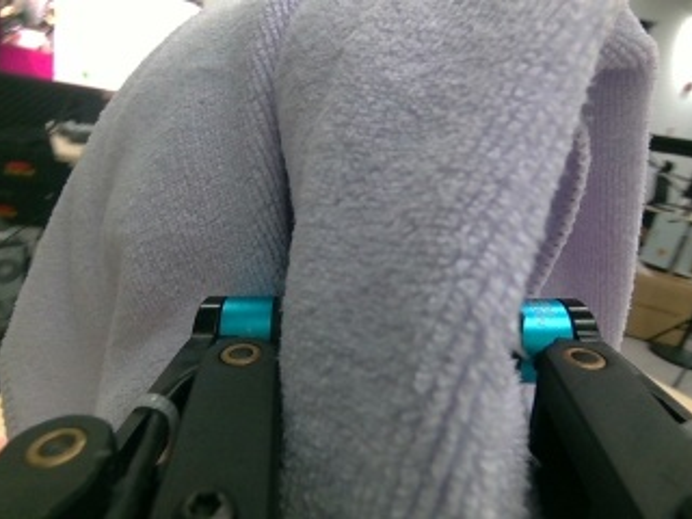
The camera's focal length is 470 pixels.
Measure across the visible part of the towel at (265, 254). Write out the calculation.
Actual span ≈ 19.6 cm
Endpoints: (37, 250), (632, 261)
Span in pixels = √((632 − 37)² + (261 − 250)²) = 595 px
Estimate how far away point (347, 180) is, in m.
0.07
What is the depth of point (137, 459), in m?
0.06
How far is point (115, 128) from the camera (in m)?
0.15
